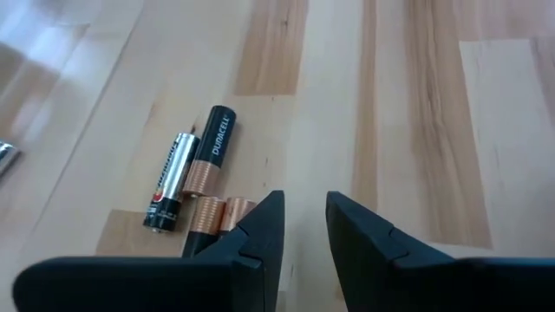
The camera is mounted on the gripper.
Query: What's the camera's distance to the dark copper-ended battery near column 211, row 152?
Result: 13.6 centimeters
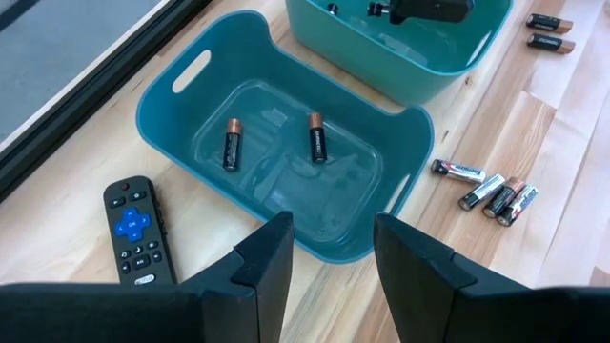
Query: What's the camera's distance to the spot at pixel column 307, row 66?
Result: 28.0 centimeters
